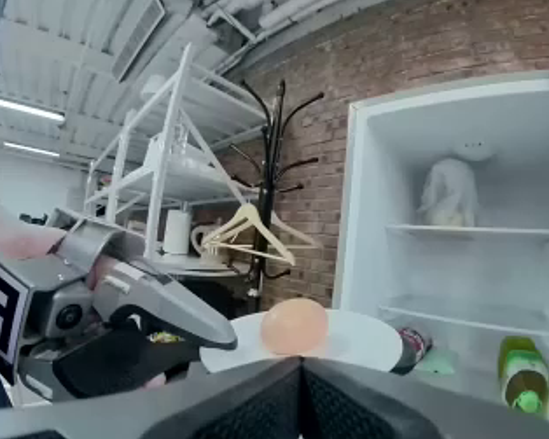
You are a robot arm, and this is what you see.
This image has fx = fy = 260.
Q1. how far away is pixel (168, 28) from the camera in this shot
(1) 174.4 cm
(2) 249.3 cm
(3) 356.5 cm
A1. 1

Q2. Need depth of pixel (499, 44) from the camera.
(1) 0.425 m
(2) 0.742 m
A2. 2

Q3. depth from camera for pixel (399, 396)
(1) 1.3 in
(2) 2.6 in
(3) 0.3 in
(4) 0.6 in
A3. 2

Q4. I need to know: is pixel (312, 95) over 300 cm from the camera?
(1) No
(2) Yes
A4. 1

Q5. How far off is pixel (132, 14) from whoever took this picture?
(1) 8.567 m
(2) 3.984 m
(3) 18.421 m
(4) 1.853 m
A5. 4

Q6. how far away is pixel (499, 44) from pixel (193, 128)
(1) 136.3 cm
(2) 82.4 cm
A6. 1

